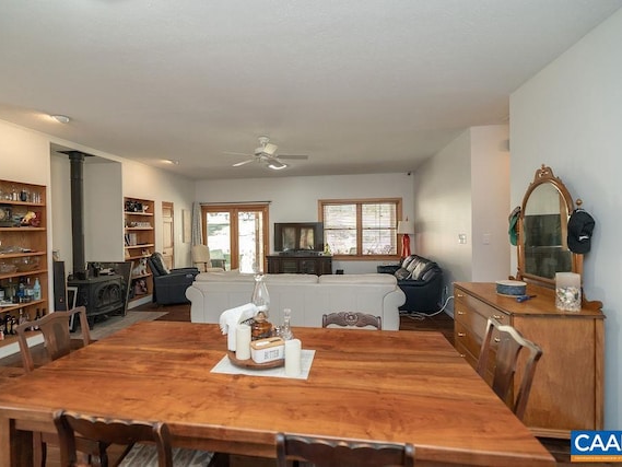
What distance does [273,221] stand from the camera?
336 inches

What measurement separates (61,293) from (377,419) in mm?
4912

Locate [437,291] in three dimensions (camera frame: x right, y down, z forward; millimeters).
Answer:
(1966, 904, 5394)

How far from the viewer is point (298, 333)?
2.03m

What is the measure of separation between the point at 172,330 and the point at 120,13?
1.90 meters

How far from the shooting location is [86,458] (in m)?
1.57

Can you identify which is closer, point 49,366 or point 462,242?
point 49,366

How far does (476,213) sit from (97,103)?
4.44m

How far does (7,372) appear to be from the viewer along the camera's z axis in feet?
10.9

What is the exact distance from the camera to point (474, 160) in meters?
4.39

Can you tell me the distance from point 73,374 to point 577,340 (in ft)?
9.13

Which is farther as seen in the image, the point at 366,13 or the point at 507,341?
the point at 366,13

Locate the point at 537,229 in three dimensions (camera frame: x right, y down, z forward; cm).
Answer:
(188, -4, 293)

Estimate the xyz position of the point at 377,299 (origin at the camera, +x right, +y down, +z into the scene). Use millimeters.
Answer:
(715, 710, 3711)

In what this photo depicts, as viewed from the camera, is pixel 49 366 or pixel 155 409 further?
pixel 49 366

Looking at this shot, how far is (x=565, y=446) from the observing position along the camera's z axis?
7.36ft

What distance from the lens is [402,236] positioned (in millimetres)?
8013

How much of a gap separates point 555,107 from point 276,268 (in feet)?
20.4

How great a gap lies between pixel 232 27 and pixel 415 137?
3442 mm

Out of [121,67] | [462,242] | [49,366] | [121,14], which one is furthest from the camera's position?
[462,242]

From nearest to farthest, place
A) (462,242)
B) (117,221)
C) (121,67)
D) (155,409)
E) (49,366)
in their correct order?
(155,409), (49,366), (121,67), (462,242), (117,221)

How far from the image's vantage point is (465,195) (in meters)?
4.61

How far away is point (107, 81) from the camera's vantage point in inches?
110
